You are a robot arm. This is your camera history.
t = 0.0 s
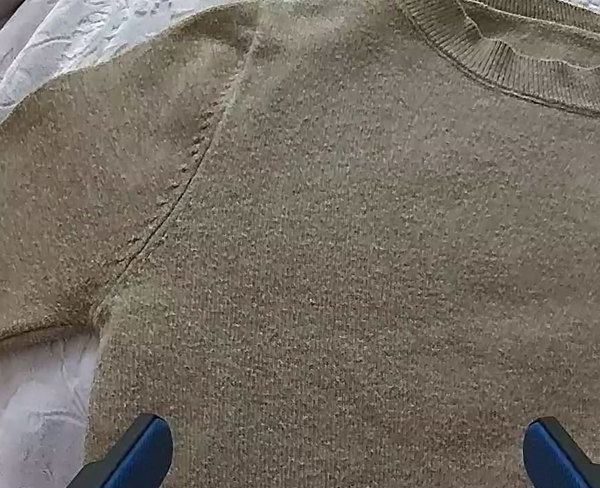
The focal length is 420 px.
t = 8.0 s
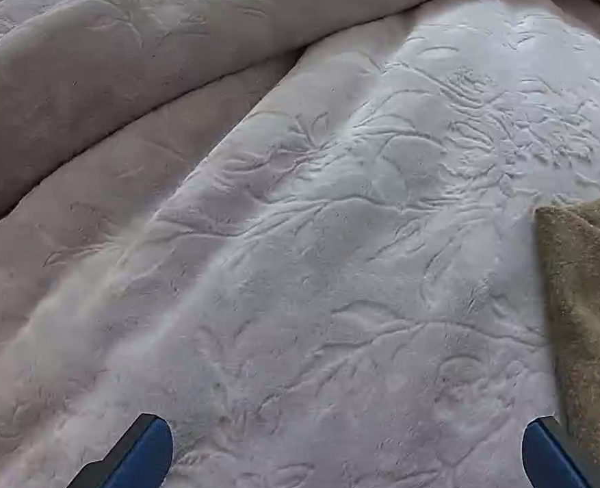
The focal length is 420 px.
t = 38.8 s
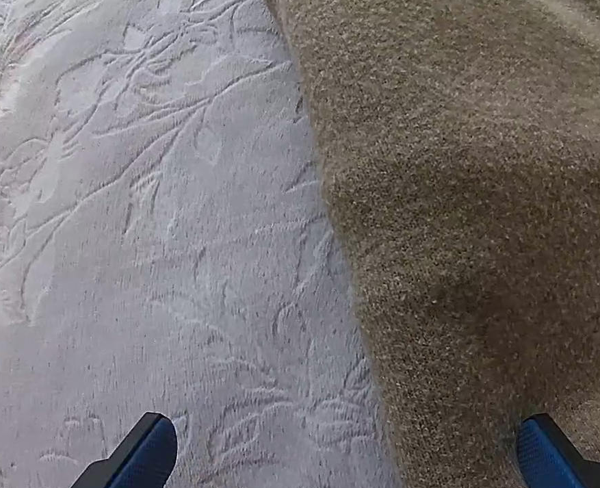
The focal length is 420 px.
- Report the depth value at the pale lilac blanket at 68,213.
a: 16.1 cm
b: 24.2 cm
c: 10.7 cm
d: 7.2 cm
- a
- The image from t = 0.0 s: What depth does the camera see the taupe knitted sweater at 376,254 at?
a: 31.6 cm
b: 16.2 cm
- b
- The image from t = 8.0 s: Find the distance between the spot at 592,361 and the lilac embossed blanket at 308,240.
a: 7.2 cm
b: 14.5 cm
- b
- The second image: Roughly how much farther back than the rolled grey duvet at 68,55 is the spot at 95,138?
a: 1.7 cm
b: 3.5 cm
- b
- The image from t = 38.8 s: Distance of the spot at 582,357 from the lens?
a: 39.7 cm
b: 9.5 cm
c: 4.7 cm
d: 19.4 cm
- b
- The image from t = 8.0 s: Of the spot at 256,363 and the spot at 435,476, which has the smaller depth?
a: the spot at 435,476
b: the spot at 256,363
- a
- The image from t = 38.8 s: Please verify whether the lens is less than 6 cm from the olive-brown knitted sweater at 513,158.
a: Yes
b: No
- b
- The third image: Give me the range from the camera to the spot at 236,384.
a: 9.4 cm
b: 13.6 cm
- b
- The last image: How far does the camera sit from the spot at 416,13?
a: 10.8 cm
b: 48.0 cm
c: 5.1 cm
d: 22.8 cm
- a
